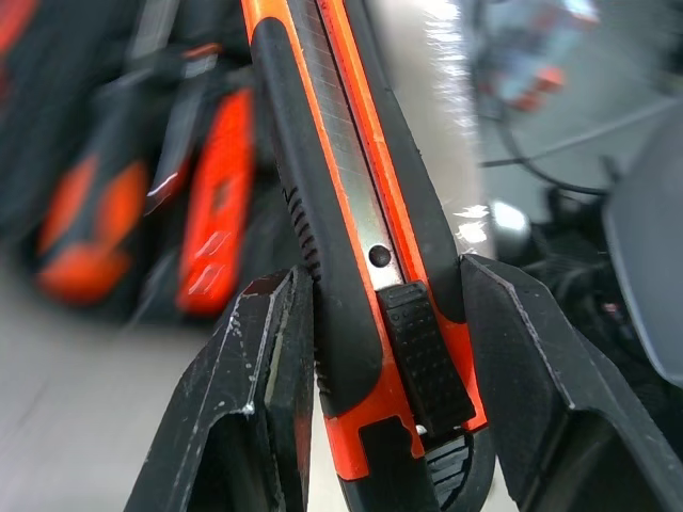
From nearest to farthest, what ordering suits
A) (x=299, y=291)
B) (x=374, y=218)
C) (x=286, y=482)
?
(x=286, y=482) → (x=299, y=291) → (x=374, y=218)

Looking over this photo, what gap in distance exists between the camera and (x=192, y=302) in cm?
14.9

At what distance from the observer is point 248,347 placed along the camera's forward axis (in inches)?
2.56

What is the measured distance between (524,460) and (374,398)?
3.4cm

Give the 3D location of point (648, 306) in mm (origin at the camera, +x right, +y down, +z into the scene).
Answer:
(192, 31, 261)

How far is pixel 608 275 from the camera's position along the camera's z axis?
0.30 meters

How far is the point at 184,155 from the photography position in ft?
0.58

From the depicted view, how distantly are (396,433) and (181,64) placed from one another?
18.6cm

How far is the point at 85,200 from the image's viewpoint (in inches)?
5.69

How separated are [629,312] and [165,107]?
0.989 feet

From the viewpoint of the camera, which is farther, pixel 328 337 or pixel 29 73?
pixel 29 73

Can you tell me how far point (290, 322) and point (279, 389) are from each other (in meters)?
0.02

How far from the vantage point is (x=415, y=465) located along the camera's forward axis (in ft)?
0.30

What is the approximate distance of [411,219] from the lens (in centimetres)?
10.8

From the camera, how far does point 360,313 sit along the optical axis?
0.315 ft

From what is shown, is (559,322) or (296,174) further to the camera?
(296,174)

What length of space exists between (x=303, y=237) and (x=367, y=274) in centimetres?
1.9

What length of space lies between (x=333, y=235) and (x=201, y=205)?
0.283 feet

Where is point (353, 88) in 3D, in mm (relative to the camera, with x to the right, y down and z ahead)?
(4, -48, 119)

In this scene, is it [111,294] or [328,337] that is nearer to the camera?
[328,337]

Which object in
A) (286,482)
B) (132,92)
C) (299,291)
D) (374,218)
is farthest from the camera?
(132,92)

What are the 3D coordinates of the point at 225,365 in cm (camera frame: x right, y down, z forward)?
(-1.7, 1.6, 6.3)

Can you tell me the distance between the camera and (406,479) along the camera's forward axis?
3.54 inches
